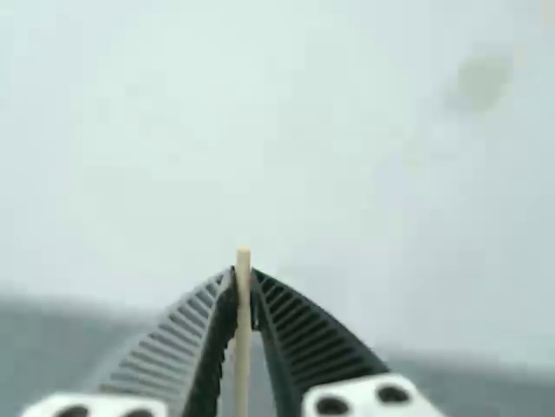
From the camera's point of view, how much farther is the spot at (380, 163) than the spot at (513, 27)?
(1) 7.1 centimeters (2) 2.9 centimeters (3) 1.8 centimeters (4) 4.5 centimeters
(1) 7.1 centimeters
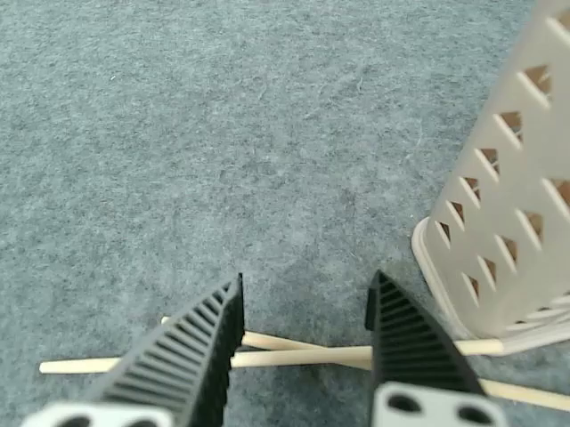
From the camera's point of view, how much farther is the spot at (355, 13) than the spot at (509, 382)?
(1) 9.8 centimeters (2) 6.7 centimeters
(1) 9.8 centimeters
